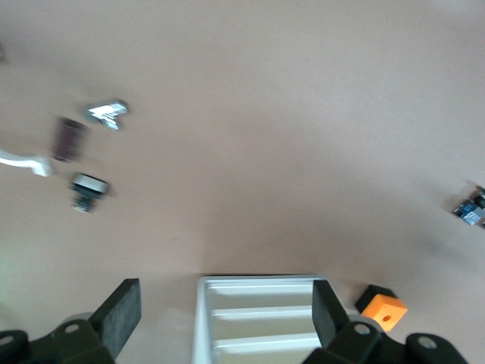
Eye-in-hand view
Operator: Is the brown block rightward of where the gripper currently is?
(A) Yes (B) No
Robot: (B)
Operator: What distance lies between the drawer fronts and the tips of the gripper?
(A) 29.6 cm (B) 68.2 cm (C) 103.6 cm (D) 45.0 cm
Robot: (D)
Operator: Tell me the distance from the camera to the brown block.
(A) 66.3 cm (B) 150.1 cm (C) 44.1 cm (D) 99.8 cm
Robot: (C)
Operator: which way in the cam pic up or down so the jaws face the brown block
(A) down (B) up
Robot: (B)
